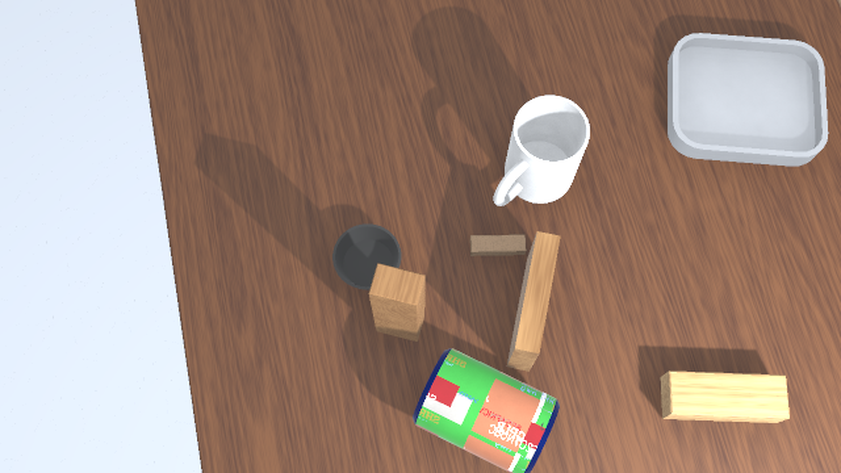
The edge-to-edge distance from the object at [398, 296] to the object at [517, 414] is 30 millimeters.
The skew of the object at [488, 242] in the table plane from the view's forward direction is 89 deg.
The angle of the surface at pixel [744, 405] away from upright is 90 deg.
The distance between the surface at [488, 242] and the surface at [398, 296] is 169 millimeters.
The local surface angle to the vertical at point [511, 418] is 88 deg.
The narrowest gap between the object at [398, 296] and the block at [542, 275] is 85 millimeters.
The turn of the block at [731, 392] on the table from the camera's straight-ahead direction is 88 deg.
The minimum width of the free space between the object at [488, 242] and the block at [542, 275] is 4 millimeters.
